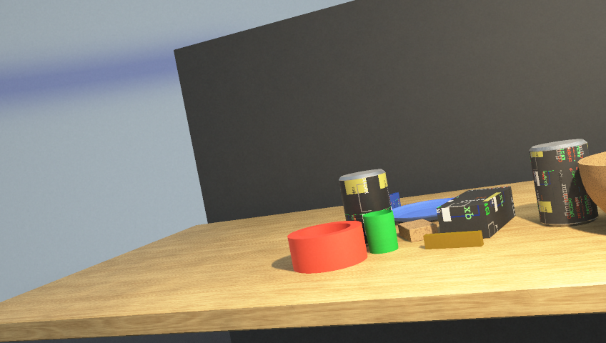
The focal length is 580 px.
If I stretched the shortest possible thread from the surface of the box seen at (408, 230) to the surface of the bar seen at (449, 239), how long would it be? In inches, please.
approx. 2.0 in

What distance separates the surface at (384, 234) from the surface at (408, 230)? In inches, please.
approx. 2.4 in

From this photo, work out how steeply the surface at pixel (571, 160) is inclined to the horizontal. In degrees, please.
approx. 90°

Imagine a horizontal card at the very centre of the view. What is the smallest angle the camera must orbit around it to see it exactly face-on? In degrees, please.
approx. 87°

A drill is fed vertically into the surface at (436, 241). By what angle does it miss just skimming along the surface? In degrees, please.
approx. 0°

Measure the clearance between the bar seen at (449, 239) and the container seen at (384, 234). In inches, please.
approx. 1.8 in

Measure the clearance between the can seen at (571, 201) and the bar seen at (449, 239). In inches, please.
approx. 4.1 in

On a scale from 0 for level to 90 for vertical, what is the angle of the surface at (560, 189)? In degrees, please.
approx. 90°

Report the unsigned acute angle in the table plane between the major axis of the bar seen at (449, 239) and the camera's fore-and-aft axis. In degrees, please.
approx. 57°

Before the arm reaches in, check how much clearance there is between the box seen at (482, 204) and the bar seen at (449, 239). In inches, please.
approx. 1.3 in

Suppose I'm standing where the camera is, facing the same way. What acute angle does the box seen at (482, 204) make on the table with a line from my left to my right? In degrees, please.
approx. 56°

